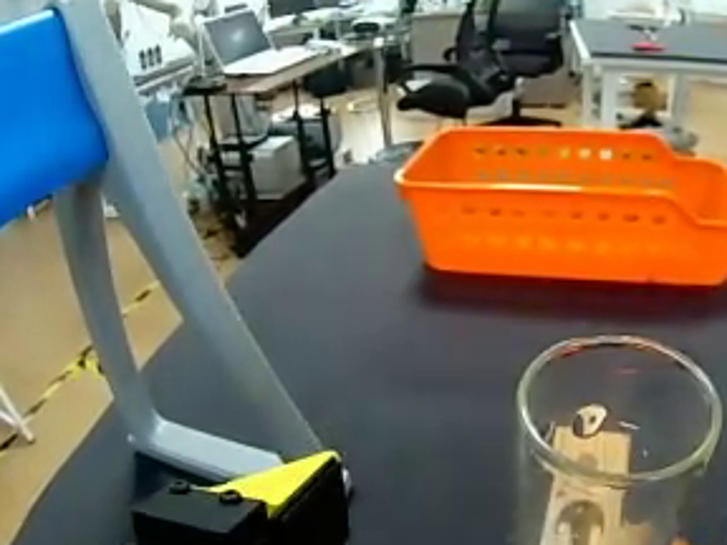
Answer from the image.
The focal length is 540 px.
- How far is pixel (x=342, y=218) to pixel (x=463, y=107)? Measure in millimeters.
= 1574
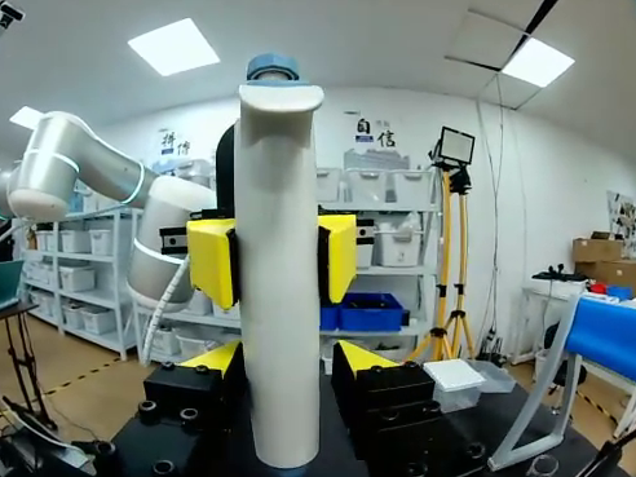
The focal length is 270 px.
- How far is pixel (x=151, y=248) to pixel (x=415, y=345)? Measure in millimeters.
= 2264
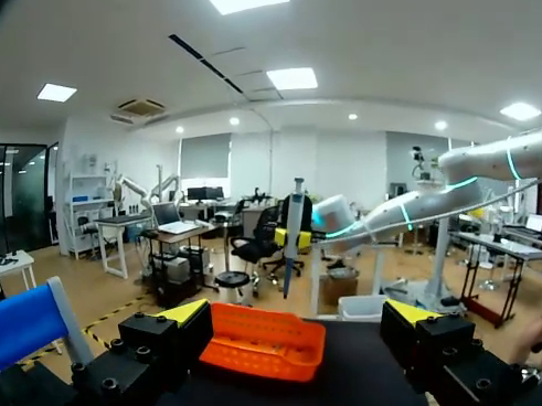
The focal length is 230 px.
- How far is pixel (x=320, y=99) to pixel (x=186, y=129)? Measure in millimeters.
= 3311
